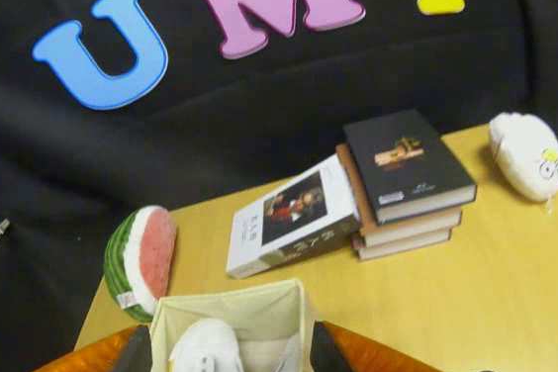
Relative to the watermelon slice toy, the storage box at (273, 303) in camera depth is closer.
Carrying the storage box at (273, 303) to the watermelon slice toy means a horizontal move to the left in the frame.
